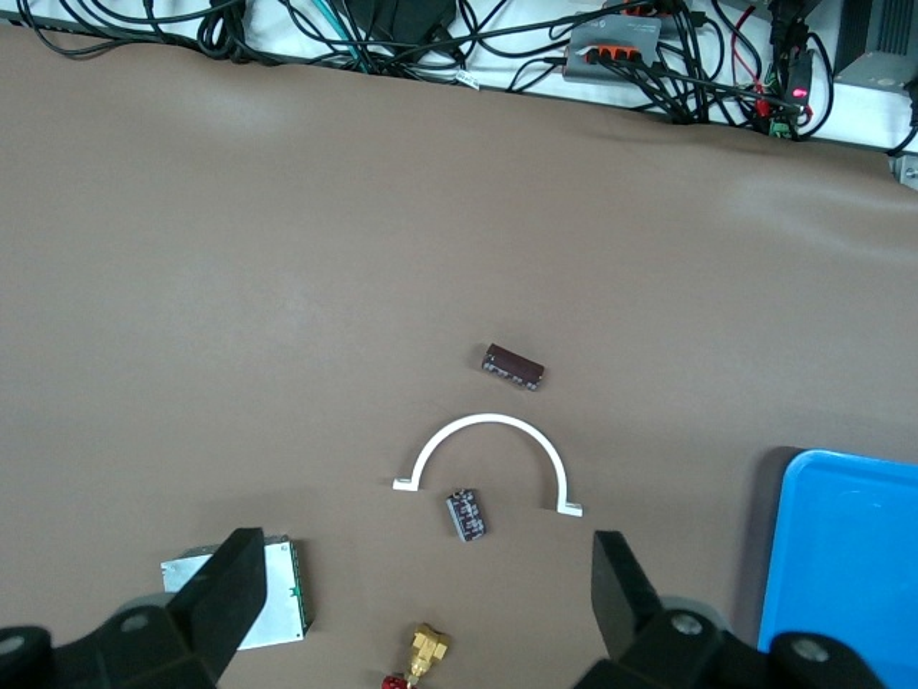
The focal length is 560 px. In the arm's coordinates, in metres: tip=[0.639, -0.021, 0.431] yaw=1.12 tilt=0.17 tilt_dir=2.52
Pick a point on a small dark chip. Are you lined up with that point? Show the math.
Small dark chip: at (502, 362)
Where the gripper would land: (444, 440)
Gap right in the image ~ 0.063 m
Gap up in the image ~ 0.081 m
Image right, in the arm's axes = (cos(yaw), sin(yaw)) = (cos(1.12), sin(1.12)) = (0.436, 0.900)
Image up, in the arm's axes = (-sin(yaw), cos(yaw)) = (-0.900, 0.436)
Move = gap right * image right + gap up * image up = 0.063 * (0.436, 0.900) + 0.081 * (-0.900, 0.436) = (-0.045, 0.092) m
Target = tip + move = (0.639, -0.021) + (-0.045, 0.092) = (0.594, 0.071) m
Distance to move = sqrt((-0.045)**2 + 0.092**2) = 0.102 m
Lined up (within 0.02 m)? 0.102 >= 0.02, so no
